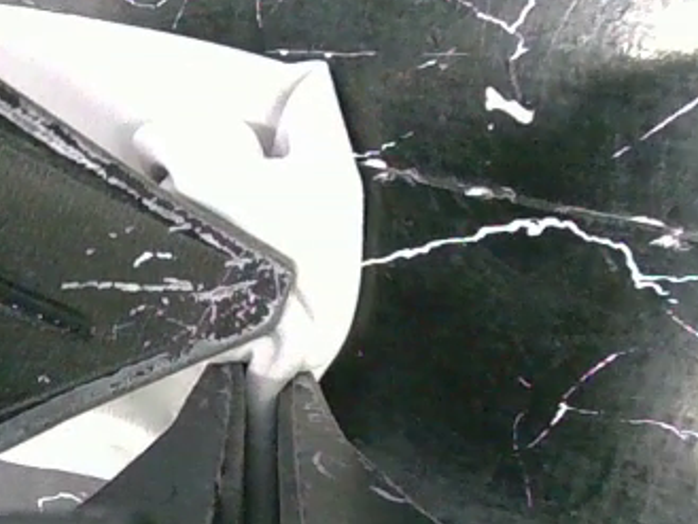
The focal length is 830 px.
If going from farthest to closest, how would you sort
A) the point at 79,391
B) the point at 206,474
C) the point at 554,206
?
1. the point at 554,206
2. the point at 79,391
3. the point at 206,474

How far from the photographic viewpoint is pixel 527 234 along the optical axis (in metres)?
0.136

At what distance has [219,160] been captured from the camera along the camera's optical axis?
13.8 centimetres

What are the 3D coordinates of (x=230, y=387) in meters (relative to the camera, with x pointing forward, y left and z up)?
(0.131, 0.019, -0.020)

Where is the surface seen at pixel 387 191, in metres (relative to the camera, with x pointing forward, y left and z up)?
(0.143, -0.006, 0.012)

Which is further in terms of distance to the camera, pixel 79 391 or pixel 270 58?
pixel 270 58

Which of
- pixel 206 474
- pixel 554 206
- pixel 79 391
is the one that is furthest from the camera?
pixel 554 206

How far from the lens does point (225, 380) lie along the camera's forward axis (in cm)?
13.2

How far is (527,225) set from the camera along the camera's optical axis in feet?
0.446

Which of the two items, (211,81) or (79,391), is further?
(211,81)

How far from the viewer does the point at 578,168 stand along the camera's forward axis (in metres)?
0.132

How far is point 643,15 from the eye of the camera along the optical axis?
126 millimetres

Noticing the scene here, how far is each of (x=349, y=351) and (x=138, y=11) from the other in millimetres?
74

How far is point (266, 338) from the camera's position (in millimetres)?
143

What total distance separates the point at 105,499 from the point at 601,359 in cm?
8.3

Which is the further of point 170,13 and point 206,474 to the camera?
point 170,13

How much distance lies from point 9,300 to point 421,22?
0.256 feet

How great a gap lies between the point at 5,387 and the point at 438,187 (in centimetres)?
7.5

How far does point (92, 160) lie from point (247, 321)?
0.038 metres

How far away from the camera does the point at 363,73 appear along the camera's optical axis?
14.1cm

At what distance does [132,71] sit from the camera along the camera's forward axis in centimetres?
14.3

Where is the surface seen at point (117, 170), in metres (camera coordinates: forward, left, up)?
(0.114, 0.033, 0.013)
